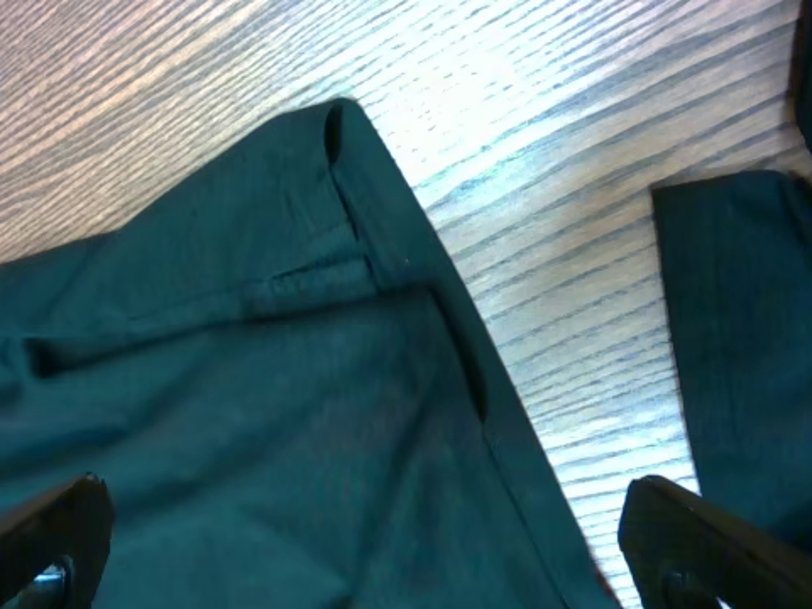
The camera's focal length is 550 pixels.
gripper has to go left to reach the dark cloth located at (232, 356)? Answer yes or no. yes
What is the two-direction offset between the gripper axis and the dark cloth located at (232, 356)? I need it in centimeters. 6.4 to the left / 6.0 down
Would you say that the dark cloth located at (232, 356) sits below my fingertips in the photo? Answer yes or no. no
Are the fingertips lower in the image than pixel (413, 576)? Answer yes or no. no
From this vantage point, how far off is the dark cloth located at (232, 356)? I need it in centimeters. 26.0
